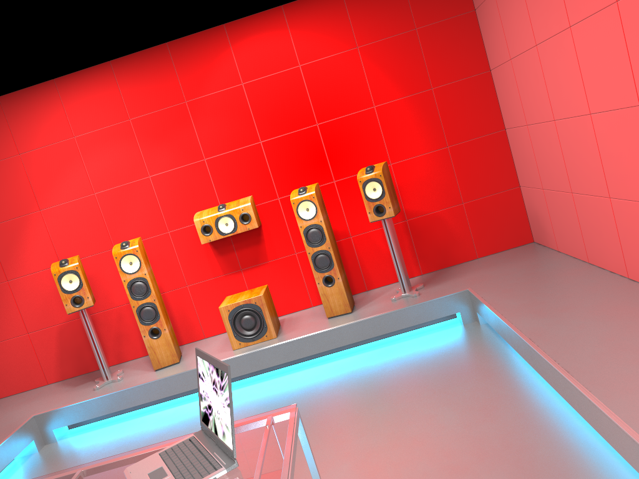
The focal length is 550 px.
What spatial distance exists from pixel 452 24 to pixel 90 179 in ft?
10.8

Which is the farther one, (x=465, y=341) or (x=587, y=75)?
(x=465, y=341)

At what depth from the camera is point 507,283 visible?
3887 mm

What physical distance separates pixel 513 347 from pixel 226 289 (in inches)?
101

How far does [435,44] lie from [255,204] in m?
2.00

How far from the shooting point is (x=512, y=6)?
377 centimetres

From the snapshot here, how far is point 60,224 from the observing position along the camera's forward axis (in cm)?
479

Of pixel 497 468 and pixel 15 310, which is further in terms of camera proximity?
pixel 15 310

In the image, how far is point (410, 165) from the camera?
4692 millimetres

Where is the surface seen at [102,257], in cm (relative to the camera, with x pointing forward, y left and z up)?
(483, 190, -16)

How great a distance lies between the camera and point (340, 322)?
164 inches

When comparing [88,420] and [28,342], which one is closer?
[88,420]

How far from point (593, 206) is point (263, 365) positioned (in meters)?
2.52

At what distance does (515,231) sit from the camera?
4762 millimetres

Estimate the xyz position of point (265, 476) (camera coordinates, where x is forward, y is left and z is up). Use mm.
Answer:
(1472, 144, -630)

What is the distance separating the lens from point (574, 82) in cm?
324

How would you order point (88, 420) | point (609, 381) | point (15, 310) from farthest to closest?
1. point (15, 310)
2. point (88, 420)
3. point (609, 381)

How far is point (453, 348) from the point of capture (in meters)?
3.70

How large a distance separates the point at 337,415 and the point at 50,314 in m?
3.01

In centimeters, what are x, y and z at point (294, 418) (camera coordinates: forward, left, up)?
(176, 8, -57)

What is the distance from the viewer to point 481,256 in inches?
189

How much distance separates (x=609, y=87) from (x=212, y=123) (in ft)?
9.86

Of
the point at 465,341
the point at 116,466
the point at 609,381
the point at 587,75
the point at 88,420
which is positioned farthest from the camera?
the point at 88,420
